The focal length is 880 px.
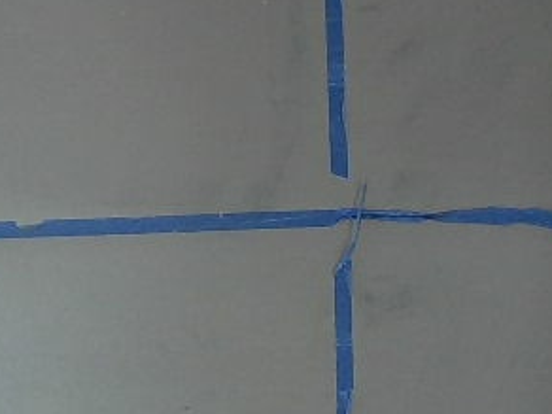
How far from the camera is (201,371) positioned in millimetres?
509

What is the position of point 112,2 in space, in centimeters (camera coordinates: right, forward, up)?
(-9.3, 49.6, 11.7)

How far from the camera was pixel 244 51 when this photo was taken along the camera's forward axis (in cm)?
50.6

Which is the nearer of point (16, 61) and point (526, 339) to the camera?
point (16, 61)

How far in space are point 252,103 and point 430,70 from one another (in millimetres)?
102

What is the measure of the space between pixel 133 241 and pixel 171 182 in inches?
1.59

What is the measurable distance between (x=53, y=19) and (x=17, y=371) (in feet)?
0.67

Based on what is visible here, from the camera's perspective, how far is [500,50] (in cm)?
52.1

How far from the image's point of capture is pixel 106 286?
1.645ft

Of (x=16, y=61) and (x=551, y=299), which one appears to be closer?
(x=16, y=61)

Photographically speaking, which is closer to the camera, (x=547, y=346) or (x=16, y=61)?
(x=16, y=61)

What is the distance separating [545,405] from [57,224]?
30.1 cm

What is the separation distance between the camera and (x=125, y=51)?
0.50 m

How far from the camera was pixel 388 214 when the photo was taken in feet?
1.70

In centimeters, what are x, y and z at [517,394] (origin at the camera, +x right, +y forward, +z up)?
(13.8, 53.0, -10.9)

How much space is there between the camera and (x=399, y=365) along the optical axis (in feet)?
1.71

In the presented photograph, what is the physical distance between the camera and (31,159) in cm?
49.4

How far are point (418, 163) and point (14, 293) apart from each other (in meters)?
0.24

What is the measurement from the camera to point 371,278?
51.8 centimetres

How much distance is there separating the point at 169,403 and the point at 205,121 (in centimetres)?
16.5

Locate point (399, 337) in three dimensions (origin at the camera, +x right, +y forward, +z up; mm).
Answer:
(71, 521, -76)
